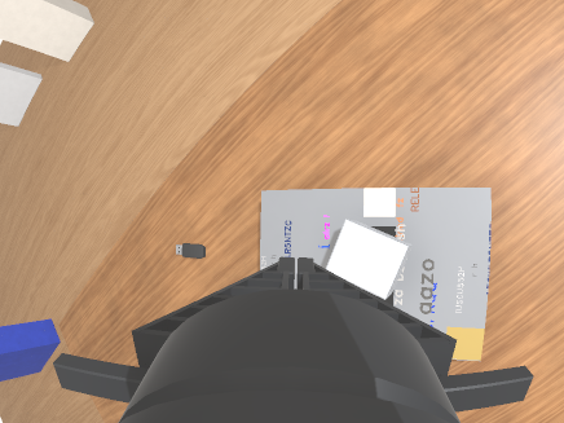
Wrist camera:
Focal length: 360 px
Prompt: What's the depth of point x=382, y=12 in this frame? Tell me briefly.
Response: Roughly 34.3 cm from the viewpoint.

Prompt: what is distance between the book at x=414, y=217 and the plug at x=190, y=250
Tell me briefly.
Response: It's about 26.8 cm.

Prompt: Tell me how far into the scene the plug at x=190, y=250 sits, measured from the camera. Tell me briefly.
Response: 43.3 cm.

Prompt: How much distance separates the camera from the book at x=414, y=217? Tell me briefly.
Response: Close to 29.3 cm.

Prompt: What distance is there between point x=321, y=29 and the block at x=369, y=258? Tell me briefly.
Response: It's about 26.5 cm.

